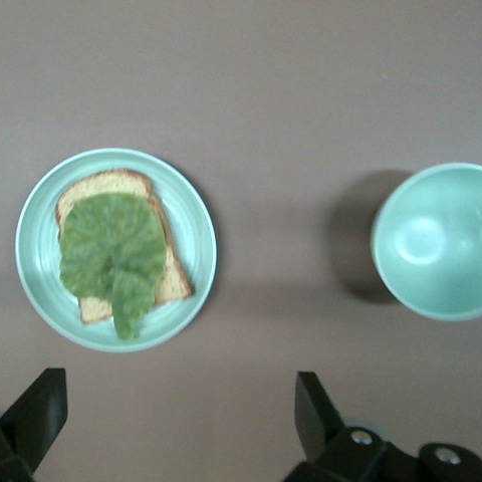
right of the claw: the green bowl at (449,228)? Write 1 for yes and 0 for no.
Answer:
1
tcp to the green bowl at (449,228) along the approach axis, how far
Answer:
21.0 centimetres ahead.
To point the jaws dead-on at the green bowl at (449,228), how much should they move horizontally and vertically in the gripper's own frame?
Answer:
It's 24.1 centimetres to the right and 6.0 centimetres up in the gripper's frame.
